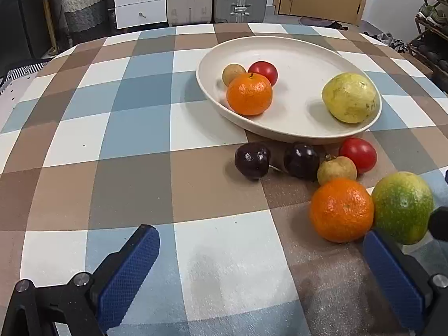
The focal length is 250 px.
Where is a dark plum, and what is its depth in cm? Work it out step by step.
Position in the image: (252, 155)
Edges: (249, 178), (254, 142)
Apparent size = √((254 − 249)² + (178 − 142)²) = 36 px
Physical size ≈ 3.3 cm
Distance = focal length × physical size ÷ apparent size = 250 × 3.3 ÷ 36 = 22.9 cm
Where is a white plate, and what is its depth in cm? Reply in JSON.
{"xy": [297, 115], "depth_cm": 29.9}
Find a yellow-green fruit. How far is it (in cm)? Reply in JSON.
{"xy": [350, 96], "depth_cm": 26.4}
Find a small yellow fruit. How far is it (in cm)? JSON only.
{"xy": [232, 71], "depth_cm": 29.7}
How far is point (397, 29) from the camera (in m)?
2.133
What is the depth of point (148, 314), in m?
0.136
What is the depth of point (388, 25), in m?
2.265
